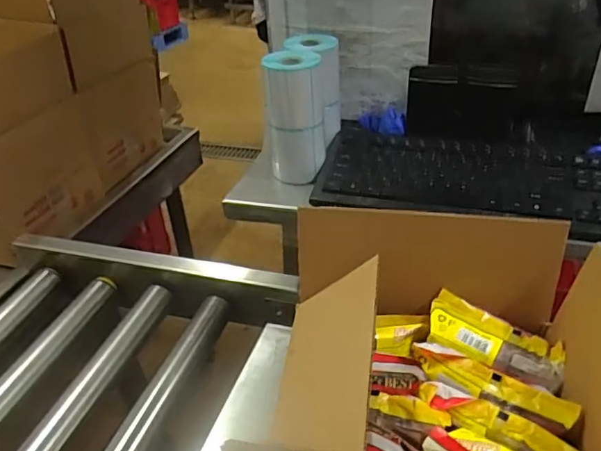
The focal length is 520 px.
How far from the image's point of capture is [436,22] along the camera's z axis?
1.32 metres

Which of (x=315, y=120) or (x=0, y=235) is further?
(x=0, y=235)

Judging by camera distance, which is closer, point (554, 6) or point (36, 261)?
point (36, 261)

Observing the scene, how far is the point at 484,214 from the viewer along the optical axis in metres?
0.56

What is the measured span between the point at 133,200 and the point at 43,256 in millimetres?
303

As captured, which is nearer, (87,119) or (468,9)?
(87,119)

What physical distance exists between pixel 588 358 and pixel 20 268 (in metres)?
0.91

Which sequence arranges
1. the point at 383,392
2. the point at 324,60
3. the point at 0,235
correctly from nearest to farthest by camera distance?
the point at 383,392
the point at 324,60
the point at 0,235

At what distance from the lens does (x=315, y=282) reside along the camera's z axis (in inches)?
24.11

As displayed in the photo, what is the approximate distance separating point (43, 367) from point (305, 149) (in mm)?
491

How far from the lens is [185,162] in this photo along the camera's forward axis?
1377 millimetres

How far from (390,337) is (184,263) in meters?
0.39

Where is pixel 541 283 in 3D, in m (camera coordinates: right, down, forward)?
(0.268, 0.065, 0.556)

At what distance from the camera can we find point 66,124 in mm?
1014

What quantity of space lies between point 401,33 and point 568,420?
489 mm

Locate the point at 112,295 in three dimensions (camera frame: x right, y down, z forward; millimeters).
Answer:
(-296, 112, 861)

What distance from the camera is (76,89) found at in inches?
40.72

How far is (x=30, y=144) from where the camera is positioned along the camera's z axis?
94.4 centimetres

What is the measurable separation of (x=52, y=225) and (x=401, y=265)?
2.429ft

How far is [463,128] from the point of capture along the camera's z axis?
2.210ft

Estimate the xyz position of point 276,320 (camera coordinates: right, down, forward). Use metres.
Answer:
(-0.036, 0.146, 0.809)

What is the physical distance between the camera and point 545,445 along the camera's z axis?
17.39 inches

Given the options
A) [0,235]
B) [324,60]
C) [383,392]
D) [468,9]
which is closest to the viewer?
[383,392]
